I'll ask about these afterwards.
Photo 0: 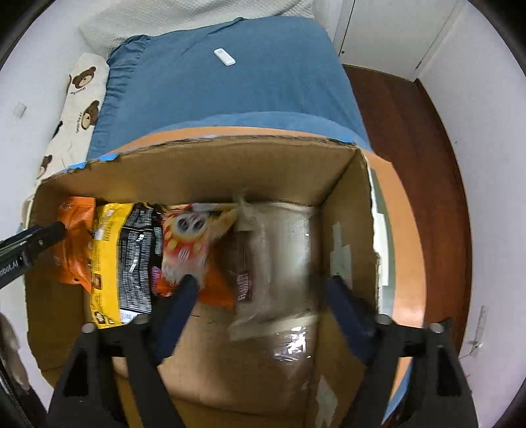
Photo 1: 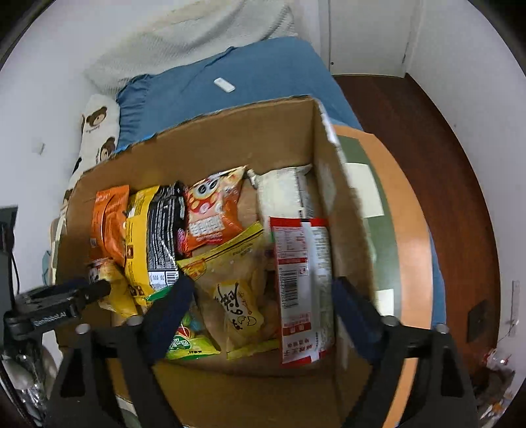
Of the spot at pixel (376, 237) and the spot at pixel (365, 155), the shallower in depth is the spot at pixel (376, 237).
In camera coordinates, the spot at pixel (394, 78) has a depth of 120 cm.
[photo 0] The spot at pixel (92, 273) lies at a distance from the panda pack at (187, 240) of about 13 cm.
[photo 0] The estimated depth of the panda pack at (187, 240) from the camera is 16 cm.
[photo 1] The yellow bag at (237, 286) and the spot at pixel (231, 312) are 2 cm apart.
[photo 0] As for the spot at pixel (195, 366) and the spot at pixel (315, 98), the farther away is the spot at pixel (315, 98).
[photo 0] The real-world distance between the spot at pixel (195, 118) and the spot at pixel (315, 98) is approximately 42 cm.
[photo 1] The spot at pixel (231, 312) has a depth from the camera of 15 cm.
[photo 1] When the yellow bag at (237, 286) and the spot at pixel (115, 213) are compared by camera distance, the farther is the spot at pixel (115, 213).
